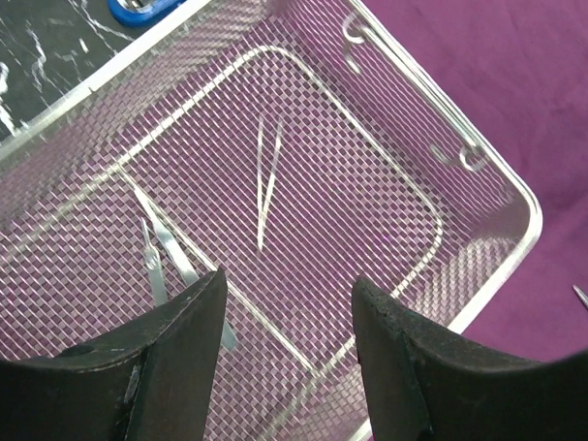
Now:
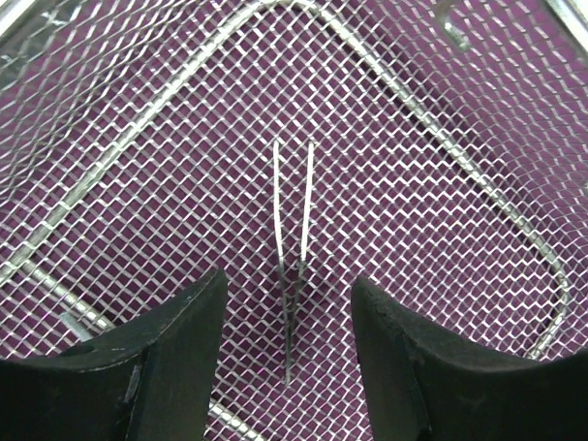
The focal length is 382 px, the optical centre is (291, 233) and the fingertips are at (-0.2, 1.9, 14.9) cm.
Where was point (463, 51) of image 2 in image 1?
[361, 76]
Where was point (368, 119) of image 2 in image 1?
[315, 112]
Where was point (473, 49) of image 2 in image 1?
[366, 75]
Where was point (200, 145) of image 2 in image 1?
[213, 126]
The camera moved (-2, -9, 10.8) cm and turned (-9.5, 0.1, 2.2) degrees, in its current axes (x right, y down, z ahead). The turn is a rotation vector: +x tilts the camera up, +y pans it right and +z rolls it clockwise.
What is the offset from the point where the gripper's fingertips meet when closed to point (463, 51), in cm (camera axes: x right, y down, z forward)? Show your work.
Match in image 1: (361, 76)
Lens distortion: small
With the camera's turn undone = (361, 76) rotated by (9.5, -0.1, -2.2) degrees = (359, -7)
Shift in x = 359 − 463 = -104 px
Pixels from centre = 359 − 291 = 68 px
Depth = (focal length × move right − pixels from centre × move ahead) / shift = (382 × (-2) − 68 × 10.8) / (-104) = (-764 − 734.4) / (-104) = -1498.4 / (-104) = 14.4 cm
Right of the camera = (x − centre x) × depth / focal length = (463 − 291) × 14.4 / 382 = 6.5 cm
Down from the camera = (y − centre y) × depth / focal length = (51 − 233) × 14.4 / 382 = -6.9 cm
Offset = (right, down, depth) − fingertips = (6.5, -6.9, 14.4) − (-0.2, 1.9, 14.9) = (6.7, -8.8, -0.5) cm
Between the fingers? no
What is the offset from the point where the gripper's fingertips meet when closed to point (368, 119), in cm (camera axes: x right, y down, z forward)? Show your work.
Match in image 1: (315, 112)
Lens distortion: small
With the camera's turn undone = (315, 112) rotated by (9.5, -0.1, -2.2) degrees = (310, 37)
Shift in y = 37 − 119 = -82 px
Pixels from centre = 37 − 233 = -196 px
Depth = (focal length × move down − pixels from centre × move ahead) / shift = (382 × (-9) − (-196) × 10.8) / (-82) = (-3438 − (-2116.8)) / (-82) = -1321.2 / (-82) = 16.1 cm
Right of the camera = (x − centre x) × depth / focal length = (368 − 291) × 16.1 / 382 = 3.2 cm
Down from the camera = (y − centre y) × depth / focal length = (119 − 233) × 16.1 / 382 = -4.8 cm
Offset = (right, down, depth) − fingertips = (3.2, -4.8, 16.1) − (-0.2, 1.9, 14.9) = (3.4, -6.7, 1.2) cm
Between the fingers? no
